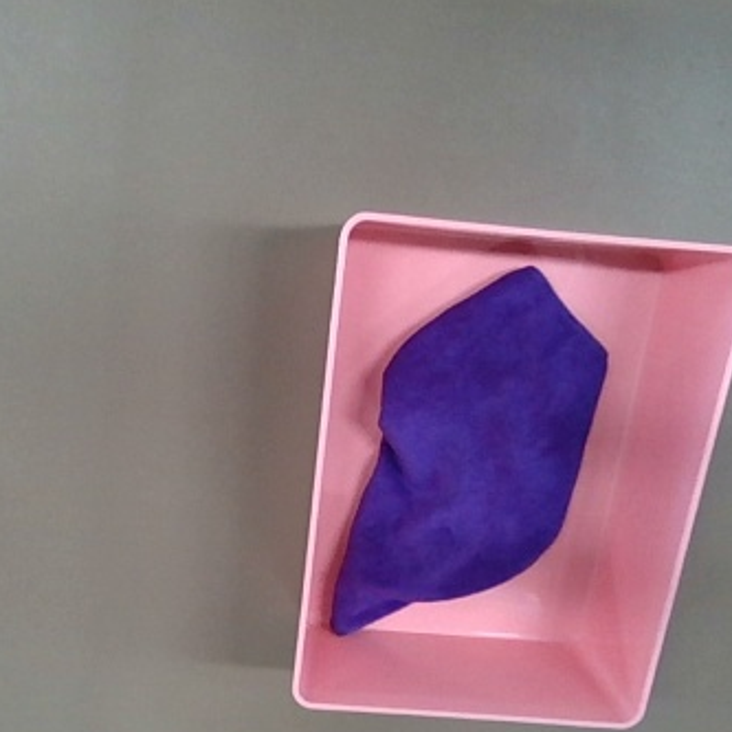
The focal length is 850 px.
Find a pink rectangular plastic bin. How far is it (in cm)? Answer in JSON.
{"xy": [555, 645], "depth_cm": 66.2}
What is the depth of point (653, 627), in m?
0.56
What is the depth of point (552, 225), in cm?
56.9
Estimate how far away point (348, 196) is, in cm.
56.3
